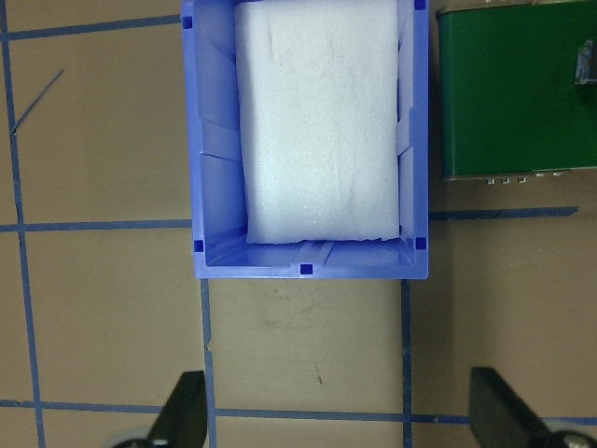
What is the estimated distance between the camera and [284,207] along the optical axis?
18.47 inches

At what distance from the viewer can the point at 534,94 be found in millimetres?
393

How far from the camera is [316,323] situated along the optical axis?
0.513 m

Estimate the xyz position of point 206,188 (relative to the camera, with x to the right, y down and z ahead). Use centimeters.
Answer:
(-8.3, -3.3, 38.2)

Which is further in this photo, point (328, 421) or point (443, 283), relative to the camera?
point (328, 421)

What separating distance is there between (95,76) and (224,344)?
14.22 inches

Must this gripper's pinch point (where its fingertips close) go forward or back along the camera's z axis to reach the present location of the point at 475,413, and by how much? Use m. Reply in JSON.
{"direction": "back", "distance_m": 0.020}

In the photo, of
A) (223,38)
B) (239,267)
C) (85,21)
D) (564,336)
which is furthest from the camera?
(85,21)

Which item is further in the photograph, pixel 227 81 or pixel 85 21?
pixel 85 21

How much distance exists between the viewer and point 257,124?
1.530 feet

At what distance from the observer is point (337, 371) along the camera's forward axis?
0.515 meters

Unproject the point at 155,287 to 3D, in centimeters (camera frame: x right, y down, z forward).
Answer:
(-18.0, 7.7, 53.6)

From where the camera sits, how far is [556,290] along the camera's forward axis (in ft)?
1.559

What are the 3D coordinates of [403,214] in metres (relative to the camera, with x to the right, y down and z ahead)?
(0.099, -0.011, 0.418)

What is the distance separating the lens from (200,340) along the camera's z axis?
535 mm

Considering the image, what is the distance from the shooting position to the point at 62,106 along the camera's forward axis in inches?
20.89

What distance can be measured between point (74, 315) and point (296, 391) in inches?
11.77

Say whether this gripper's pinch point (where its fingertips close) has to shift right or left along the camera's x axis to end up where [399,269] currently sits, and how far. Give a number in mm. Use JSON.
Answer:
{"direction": "right", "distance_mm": 68}

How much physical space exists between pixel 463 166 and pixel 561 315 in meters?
0.218

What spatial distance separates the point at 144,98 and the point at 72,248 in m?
0.210

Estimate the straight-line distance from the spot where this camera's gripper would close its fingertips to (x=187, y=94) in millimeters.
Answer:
286

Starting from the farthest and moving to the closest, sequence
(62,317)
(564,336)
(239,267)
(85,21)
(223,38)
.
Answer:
(62,317) → (85,21) → (564,336) → (223,38) → (239,267)

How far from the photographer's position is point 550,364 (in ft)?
1.586

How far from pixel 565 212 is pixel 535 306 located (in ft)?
0.355

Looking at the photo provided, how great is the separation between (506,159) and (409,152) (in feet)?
0.337

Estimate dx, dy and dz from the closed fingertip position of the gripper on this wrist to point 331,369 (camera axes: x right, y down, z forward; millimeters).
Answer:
(24, 113, 356)

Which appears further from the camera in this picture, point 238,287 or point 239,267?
point 238,287
